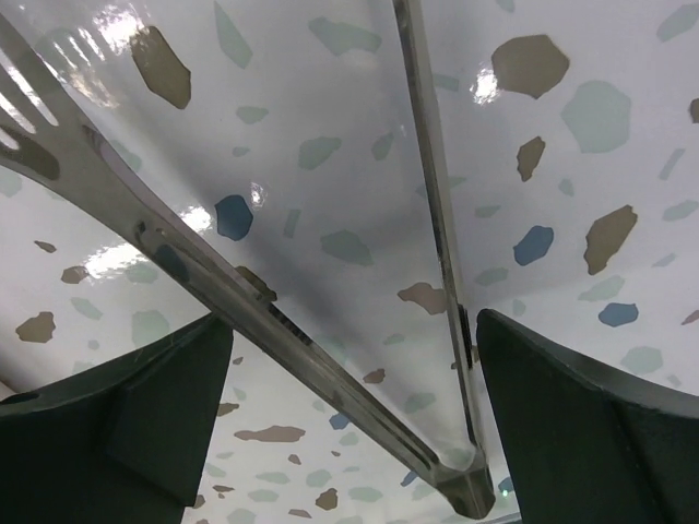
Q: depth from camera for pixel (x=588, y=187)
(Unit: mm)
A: 136 millimetres
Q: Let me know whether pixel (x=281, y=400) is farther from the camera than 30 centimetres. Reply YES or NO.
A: NO
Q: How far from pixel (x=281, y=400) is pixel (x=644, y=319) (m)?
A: 0.150 metres
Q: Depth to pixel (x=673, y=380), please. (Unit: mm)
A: 186 millimetres
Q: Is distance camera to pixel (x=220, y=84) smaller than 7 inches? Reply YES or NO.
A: YES
